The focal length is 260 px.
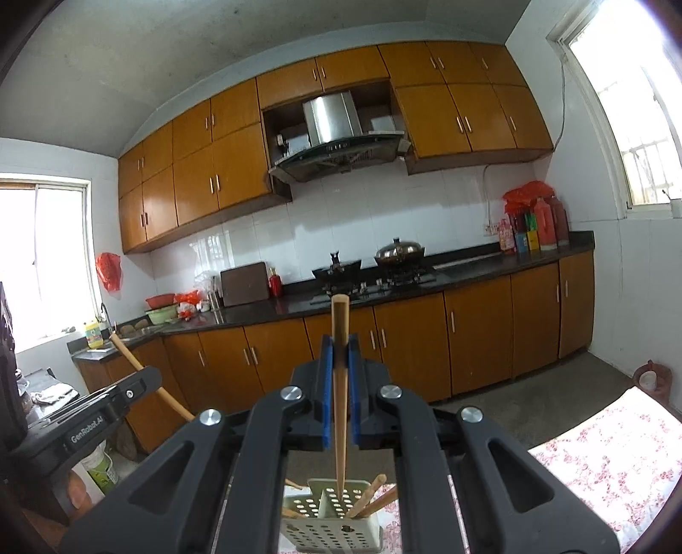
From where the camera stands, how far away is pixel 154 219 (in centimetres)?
168.3

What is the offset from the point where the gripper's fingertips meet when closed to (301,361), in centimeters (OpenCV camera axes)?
(-21.5, 43.4, 129.6)

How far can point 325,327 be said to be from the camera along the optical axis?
1382mm

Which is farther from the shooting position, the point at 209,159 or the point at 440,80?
the point at 209,159

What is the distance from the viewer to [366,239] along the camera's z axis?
1.857 metres

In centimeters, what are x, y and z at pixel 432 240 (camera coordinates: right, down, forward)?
(66.5, -26.7, 179.8)

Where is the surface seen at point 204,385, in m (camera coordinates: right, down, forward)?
(-0.948, 0.754, 1.555)

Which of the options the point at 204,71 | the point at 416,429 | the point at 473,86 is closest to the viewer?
the point at 416,429

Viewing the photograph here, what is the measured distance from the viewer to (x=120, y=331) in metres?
1.553

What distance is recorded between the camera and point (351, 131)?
148.1 cm

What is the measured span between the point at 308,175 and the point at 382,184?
1.738 ft

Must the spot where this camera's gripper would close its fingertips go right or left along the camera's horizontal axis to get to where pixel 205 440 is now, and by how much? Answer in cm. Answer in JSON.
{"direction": "left", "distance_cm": 3.6}

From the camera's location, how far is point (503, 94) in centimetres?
122.8

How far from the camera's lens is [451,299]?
4.190ft

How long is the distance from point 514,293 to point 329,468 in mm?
1352

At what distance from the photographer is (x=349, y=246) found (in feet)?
6.167

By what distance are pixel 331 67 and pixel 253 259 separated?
61.86 inches

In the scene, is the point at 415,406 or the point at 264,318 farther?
the point at 264,318

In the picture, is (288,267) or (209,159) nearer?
(209,159)

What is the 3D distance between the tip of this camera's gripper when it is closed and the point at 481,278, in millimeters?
1340

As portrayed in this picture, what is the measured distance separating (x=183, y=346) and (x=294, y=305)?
869mm

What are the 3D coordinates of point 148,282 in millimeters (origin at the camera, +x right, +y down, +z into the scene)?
(-1893, 42, 2100)

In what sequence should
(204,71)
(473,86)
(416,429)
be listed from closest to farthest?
(416,429) < (473,86) < (204,71)

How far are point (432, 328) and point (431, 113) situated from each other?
4.266ft

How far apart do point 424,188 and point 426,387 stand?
1349 millimetres

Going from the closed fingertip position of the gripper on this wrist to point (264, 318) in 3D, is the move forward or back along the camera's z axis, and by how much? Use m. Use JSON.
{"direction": "forward", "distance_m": 1.297}

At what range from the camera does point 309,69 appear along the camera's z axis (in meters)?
1.386
